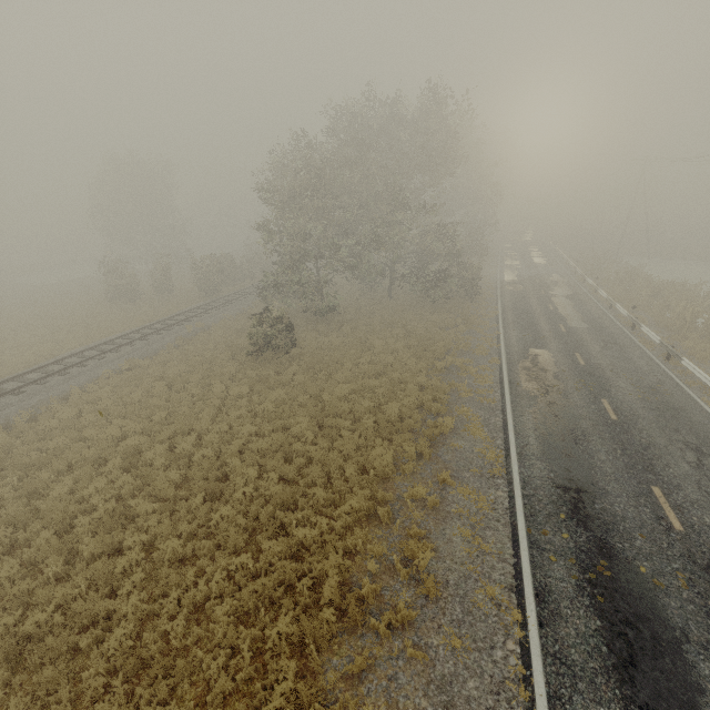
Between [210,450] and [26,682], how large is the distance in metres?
6.35

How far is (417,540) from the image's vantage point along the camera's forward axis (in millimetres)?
9102

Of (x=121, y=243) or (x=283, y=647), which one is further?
(x=121, y=243)

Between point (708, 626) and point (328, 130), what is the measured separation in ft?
90.2

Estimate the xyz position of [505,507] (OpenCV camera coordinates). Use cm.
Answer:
(420, 427, 993)

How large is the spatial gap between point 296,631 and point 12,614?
6392mm

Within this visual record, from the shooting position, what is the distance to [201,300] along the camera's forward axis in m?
34.2

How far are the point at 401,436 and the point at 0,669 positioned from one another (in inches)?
430

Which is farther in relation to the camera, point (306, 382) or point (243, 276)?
point (243, 276)

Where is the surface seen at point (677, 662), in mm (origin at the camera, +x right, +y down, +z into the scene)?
(5723, 5467, 6305)

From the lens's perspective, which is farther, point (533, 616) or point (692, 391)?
point (692, 391)

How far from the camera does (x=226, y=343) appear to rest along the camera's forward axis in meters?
23.5

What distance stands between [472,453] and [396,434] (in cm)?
283

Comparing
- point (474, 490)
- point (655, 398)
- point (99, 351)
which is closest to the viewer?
point (474, 490)

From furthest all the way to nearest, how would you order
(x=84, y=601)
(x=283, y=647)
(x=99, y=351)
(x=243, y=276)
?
(x=243, y=276) → (x=99, y=351) → (x=84, y=601) → (x=283, y=647)

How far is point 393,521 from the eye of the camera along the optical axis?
9703 millimetres

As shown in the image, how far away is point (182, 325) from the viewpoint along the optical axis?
83.6 feet

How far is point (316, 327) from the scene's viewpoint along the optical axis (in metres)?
24.5

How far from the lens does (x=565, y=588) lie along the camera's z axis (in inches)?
301

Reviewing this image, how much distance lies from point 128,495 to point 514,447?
1248cm

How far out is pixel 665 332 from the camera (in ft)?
72.3

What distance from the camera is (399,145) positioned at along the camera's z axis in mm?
25703
